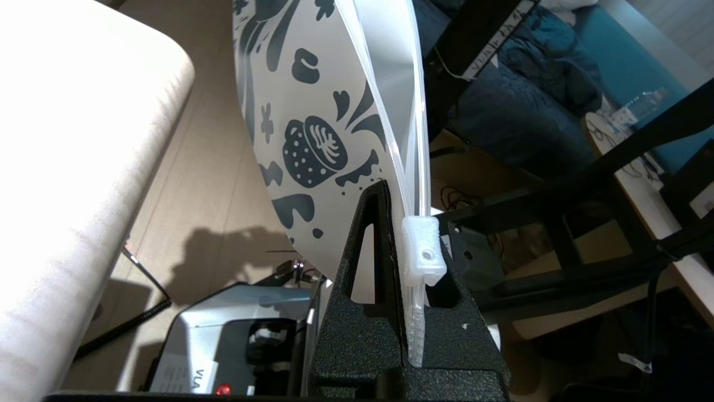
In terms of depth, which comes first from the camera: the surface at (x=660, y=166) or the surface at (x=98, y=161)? surface at (x=98, y=161)
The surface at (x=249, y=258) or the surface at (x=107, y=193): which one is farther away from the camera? surface at (x=249, y=258)
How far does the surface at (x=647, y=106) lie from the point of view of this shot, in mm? 1150
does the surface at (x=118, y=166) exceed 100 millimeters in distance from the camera Yes
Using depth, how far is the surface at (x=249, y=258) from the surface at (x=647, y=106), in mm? 1354
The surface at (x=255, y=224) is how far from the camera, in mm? 1190
